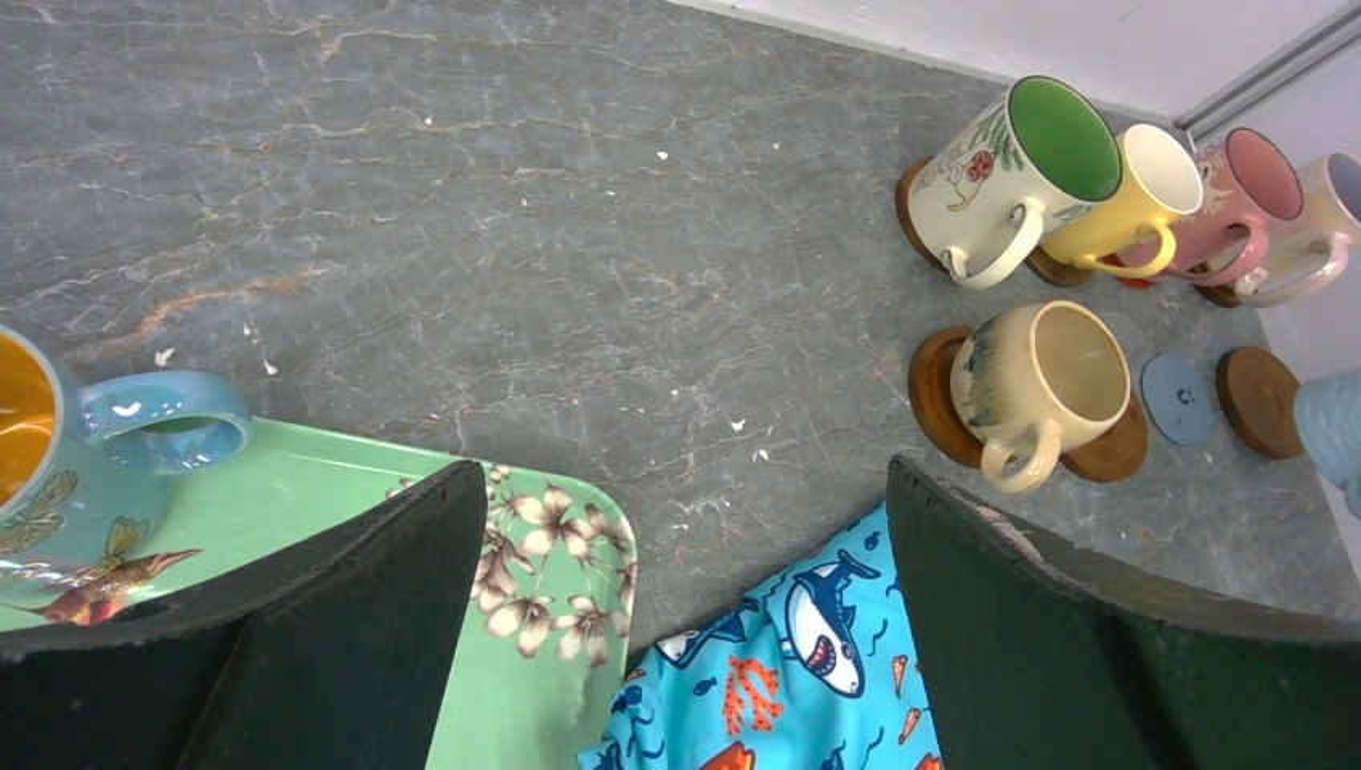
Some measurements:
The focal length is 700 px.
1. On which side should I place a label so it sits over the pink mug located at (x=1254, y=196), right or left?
right
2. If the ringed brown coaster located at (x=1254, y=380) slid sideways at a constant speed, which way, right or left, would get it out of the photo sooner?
right
